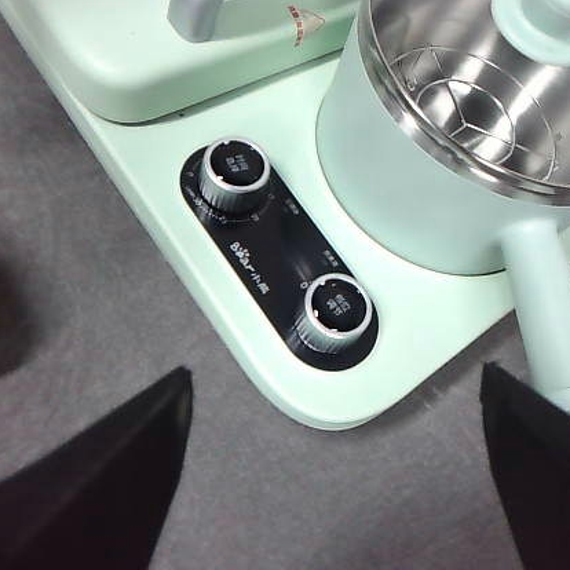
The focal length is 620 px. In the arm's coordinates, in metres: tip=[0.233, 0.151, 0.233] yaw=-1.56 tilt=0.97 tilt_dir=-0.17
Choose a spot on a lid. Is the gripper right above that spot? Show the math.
Lid: pixel (528, 88)
Spot straight below the gripper: (217, 536)
Error right in the image ~ 0.128 m
Error up in the image ~ 0.207 m
Image right, in the arm's axes = (cos(yaw), sin(yaw)) = (cos(-1.56), sin(-1.56)) = (0.011, -1.000)
Image up, in the arm's axes = (-sin(yaw), cos(yaw)) = (1.000, 0.011)
Move = error right * image right + error up * image up = 0.128 * (0.011, -1.000) + 0.207 * (1.000, 0.011) = (0.208, -0.126) m
New position = tip + move = (0.233, 0.151) + (0.208, -0.126) = (0.441, 0.025) m
Distance to move = sqrt(0.208**2 + (-0.126)**2) = 0.243 m
Lined up (within 0.02 m)? 0.243 >= 0.02, so no
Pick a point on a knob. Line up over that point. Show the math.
Knob: pixel (234, 174)
Spot straight below the gripper: (217, 536)
Error right in the image ~ -0.018 m, after correcting for the viewing angle (in raw pixels, the point is right of the landing spot)
Error up in the image ~ 0.147 m
Image right, in the arm's axes = (cos(yaw), sin(yaw)) = (cos(-1.56), sin(-1.56)) = (0.011, -1.000)
Image up, in the arm's axes = (-sin(yaw), cos(yaw)) = (1.000, 0.011)
Move = error right * image right + error up * image up = -0.018 * (0.011, -1.000) + 0.147 * (1.000, 0.011) = (0.147, 0.020) m
New position = tip + move = (0.233, 0.151) + (0.147, 0.020) = (0.380, 0.171) m
Distance to move = sqrt(0.147**2 + 0.020**2) = 0.148 m
Already lined up (within 0.02 m)? 0.148 >= 0.02, so no
